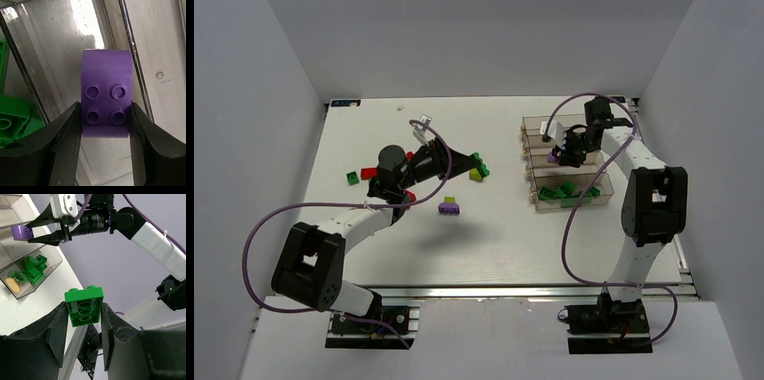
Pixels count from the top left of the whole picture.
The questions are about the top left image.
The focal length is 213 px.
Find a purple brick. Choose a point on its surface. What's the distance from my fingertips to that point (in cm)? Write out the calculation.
Where the fingertips would meet: pixel (106, 107), depth ≈ 14.9 cm
Purple brick: pixel (106, 91), depth ≈ 13.2 cm
Forward = object depth − fingertip depth = 13.2 − 14.9 = -1.7 cm
Right of the fingertips ≈ 0.1 cm
Down from the fingertips ≈ -1.1 cm
Distance = √(forward² + right² + down²) = √((-1.7)² + 0.1² + (-1.1)²) = 2.0 cm
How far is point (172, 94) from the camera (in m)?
0.25
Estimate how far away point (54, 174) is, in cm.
7.6
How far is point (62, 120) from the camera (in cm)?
10.5
